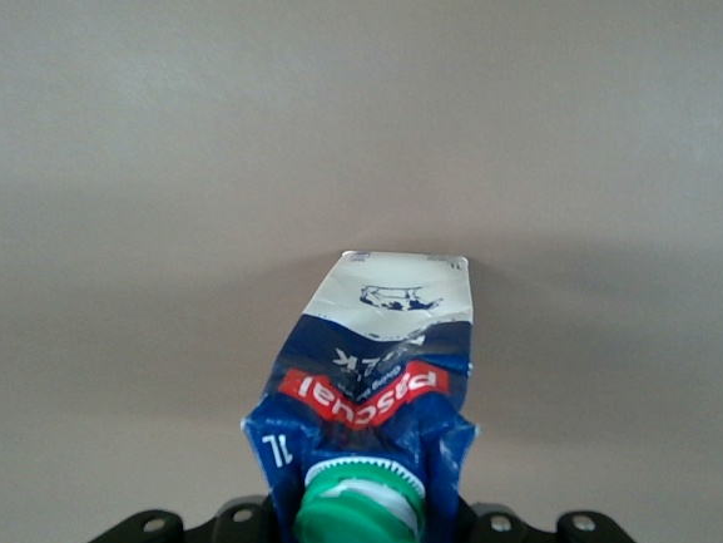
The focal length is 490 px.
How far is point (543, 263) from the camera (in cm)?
30.3
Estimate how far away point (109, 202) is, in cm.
28.8
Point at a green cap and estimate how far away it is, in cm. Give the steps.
Pixel: (357, 527)
Edges: (295, 523), (421, 532)
Size in the image = sqrt((421 - 295)^2 + (532 - 523)^2) = 126 px
Real size ≈ 3.2 cm
Depth = focal length * real size / size in the image = 490 * 3.2 / 126 = 12.4 cm
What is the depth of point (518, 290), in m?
0.308
